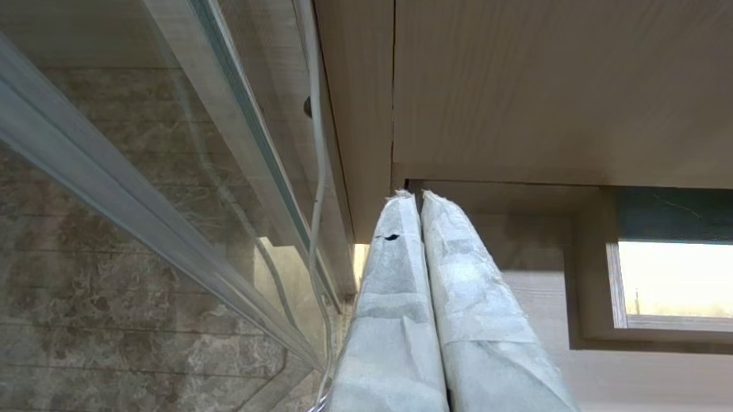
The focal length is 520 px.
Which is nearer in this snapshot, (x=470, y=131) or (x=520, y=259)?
(x=470, y=131)

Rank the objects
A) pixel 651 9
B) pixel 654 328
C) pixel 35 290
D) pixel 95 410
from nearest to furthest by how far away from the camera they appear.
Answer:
pixel 651 9 → pixel 654 328 → pixel 95 410 → pixel 35 290

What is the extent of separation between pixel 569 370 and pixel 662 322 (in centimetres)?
14.0

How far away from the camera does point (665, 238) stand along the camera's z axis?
2.486 feet

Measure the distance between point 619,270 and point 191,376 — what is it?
71.1 cm

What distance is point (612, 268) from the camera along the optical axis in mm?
611

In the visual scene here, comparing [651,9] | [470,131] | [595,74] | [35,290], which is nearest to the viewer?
[651,9]

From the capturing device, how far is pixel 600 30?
0.364 m

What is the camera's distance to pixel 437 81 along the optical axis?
42.8 centimetres

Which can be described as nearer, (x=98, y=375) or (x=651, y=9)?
(x=651, y=9)

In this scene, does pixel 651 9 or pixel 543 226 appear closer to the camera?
pixel 651 9

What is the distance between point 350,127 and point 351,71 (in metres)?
0.085

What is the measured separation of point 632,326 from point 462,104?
350mm

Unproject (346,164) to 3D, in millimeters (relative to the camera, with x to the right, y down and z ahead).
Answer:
(-24, -46, 579)

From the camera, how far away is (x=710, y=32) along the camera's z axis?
35.9 cm

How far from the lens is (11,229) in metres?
1.010

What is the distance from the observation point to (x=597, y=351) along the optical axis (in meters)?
0.689

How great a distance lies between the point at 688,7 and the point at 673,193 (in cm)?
52.0

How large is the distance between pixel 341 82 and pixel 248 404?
65.5 cm

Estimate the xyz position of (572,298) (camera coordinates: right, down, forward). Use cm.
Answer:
(28.7, 12.9, 71.2)

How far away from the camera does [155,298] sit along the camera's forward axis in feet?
3.125

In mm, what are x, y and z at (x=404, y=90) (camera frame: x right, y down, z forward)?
(31, -97, 442)

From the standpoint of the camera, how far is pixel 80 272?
0.971 metres
